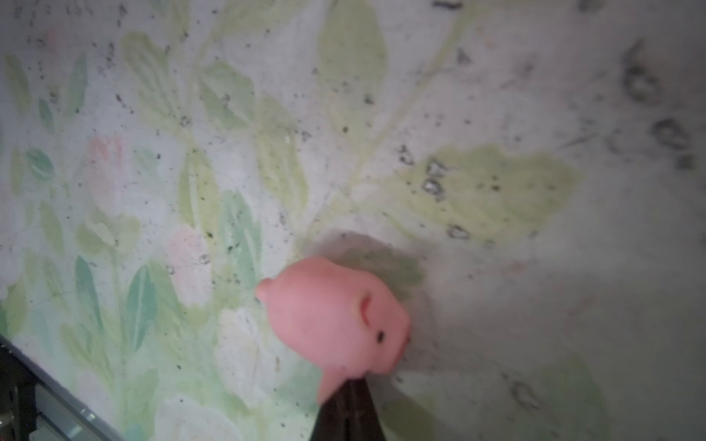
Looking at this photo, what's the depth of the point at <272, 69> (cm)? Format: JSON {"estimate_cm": 9.7}
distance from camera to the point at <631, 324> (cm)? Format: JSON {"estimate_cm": 6.6}
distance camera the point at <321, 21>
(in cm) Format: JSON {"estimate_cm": 8.8}
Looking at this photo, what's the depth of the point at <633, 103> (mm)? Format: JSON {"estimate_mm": 62}
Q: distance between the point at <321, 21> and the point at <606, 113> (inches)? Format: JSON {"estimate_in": 3.5}
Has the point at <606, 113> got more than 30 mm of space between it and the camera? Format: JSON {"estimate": true}
